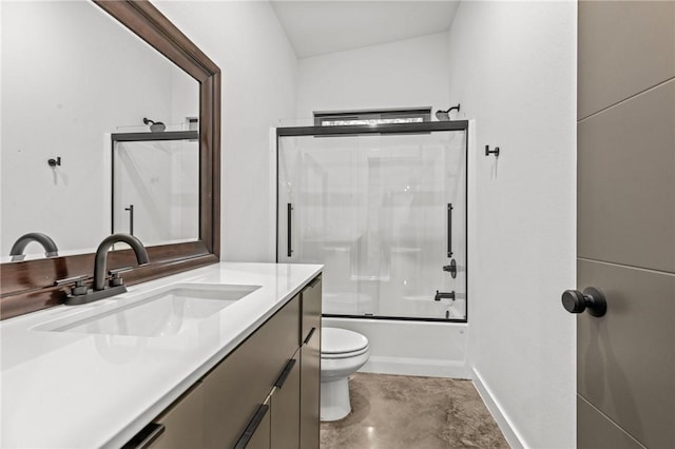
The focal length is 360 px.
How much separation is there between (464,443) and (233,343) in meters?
1.61

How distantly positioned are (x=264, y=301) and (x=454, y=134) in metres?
2.22

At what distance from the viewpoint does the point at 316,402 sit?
1525 millimetres

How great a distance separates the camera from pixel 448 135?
270cm

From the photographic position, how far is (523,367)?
1.63 meters

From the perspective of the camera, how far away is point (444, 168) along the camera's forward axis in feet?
8.95

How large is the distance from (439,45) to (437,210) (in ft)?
5.78

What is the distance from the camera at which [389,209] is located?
9.19 feet

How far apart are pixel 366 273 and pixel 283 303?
1880 mm

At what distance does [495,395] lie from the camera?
2.01 meters

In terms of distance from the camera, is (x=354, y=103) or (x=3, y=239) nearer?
(x=3, y=239)

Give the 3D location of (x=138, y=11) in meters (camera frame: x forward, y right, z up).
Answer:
(1.23, -0.68, 0.73)

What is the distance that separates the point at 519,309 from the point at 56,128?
1.87m

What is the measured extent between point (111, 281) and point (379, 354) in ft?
6.59

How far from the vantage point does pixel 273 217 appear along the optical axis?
2775 mm

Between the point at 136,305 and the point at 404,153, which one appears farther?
the point at 404,153

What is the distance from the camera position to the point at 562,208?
1.27m

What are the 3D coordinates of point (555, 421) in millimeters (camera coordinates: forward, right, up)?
(1325, 801, -724)

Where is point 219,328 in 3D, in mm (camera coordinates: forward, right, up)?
(695, -227, -201)

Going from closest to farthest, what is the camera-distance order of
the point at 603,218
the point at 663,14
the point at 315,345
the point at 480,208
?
the point at 663,14, the point at 603,218, the point at 315,345, the point at 480,208

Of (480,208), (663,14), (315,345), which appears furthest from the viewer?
(480,208)

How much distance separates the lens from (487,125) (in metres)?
2.19

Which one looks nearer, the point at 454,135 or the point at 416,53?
the point at 454,135
